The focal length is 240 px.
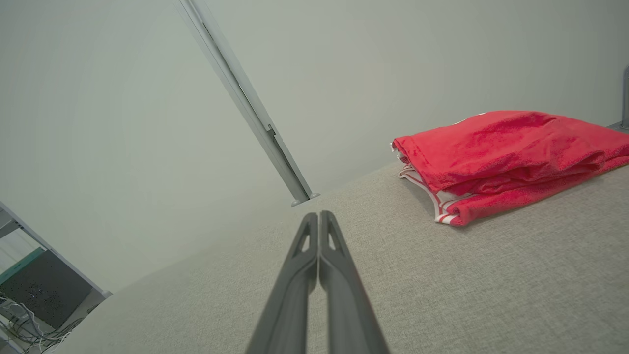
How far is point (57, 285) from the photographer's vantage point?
1.603m

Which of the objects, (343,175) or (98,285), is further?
(98,285)

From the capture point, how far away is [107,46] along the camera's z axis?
64.8 centimetres

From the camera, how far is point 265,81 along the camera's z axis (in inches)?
26.98

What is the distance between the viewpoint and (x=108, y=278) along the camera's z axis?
1.038 meters

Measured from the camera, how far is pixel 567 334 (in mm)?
142

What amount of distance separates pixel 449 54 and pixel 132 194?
1.094 meters

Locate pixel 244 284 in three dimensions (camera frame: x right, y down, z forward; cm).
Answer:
(-9.5, 12.3, 33.4)

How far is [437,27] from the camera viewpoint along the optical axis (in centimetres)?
60.6

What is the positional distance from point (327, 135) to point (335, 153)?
0.062 metres

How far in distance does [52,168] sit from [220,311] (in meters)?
0.954

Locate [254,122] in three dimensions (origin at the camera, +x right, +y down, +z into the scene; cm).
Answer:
(-18.1, -22.7, 74.8)

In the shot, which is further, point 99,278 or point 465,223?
point 99,278

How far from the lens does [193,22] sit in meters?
0.626

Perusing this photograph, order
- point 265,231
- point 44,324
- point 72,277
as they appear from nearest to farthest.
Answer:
point 265,231 → point 44,324 → point 72,277

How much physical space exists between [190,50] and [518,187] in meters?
0.789

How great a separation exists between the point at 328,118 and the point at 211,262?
0.510 meters

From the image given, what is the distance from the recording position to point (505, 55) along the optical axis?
625 mm

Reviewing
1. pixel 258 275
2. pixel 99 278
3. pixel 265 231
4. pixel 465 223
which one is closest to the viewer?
pixel 465 223

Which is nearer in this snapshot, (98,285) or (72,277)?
(98,285)

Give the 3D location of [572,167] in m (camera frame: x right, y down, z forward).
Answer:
(0.248, -0.027, 0.220)

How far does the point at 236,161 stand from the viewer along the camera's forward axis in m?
0.804

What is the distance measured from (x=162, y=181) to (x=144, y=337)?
618mm
